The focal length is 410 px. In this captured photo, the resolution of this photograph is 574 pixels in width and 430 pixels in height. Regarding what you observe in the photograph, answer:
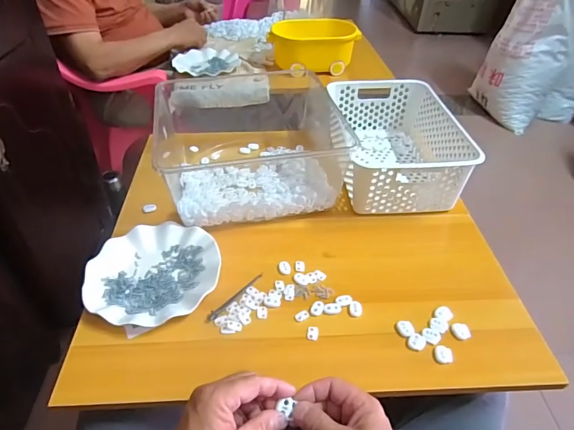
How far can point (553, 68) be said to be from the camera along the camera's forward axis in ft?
5.90

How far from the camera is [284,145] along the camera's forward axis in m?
0.86

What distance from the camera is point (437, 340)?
51.8cm

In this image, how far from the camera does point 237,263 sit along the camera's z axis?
60.5 centimetres

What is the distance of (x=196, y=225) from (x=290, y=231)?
0.494 ft

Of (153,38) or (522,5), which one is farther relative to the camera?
(522,5)

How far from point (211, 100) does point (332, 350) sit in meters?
0.76

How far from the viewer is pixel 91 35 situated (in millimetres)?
1070

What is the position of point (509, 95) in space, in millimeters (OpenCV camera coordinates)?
(992, -534, 1851)

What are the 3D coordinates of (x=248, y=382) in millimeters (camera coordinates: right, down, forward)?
(-36, 157, 382)

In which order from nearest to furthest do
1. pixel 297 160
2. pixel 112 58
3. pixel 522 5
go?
pixel 297 160 → pixel 112 58 → pixel 522 5

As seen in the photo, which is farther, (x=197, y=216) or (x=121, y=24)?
(x=121, y=24)

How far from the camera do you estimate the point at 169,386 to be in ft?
1.55

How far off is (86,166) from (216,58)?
476 millimetres

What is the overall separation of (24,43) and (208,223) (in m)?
0.56

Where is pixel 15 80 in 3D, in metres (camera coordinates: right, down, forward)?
(-0.526, -0.259, 0.780)

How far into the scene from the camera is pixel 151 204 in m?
0.70

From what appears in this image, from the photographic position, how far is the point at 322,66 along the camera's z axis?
44.25 inches

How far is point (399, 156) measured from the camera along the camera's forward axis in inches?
32.71

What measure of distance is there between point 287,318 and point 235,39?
107.7 centimetres

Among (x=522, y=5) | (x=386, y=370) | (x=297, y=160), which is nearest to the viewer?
(x=386, y=370)

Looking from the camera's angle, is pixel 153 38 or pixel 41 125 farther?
pixel 153 38

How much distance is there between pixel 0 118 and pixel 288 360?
678 mm
